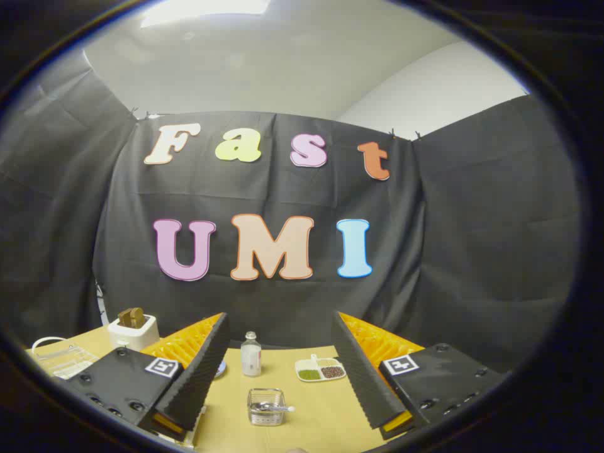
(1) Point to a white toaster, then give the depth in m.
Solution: 131,334, 0.346 m
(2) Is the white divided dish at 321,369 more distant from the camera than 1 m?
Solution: No.
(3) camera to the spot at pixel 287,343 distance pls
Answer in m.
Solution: 0.767
